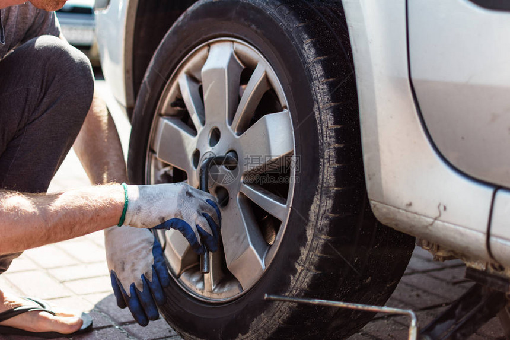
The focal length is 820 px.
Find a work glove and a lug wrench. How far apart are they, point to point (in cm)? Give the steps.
Work glove: pixel (175, 212), depth ≈ 134.2 cm
Lug wrench: pixel (204, 188), depth ≈ 142.6 cm
Difference in the image plane ≈ 5.8 cm
Depth difference = 142.6 − 134.2 = 8.4 cm
Straight-line distance = √(difference in the image plane² + depth difference²) = √(5.8² + 8.4²) = 10.2 cm
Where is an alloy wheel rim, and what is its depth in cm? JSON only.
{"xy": [244, 193], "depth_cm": 139.0}
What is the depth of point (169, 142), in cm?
157.8
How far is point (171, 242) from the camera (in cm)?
156.2
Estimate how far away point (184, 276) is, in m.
1.513
